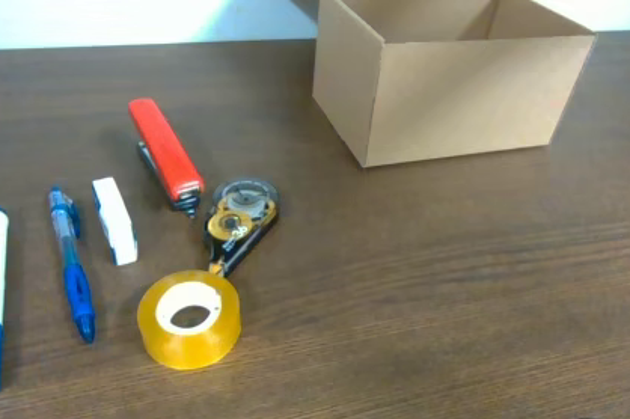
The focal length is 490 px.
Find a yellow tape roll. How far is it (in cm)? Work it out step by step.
Pixel: (190, 302)
Edge pixels: (139, 324), (238, 315)
Apparent size = √((238 − 139)² + (324 − 315)²) = 99 px
Actual size ≈ 5.1 cm
Distance from the camera = focal length × actual size ÷ apparent size = 490 × 5.1 ÷ 99 = 25.2 cm
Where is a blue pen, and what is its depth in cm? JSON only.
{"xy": [59, 202], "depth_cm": 32.6}
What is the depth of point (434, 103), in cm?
37.9
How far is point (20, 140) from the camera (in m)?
0.39
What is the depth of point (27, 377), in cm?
24.7
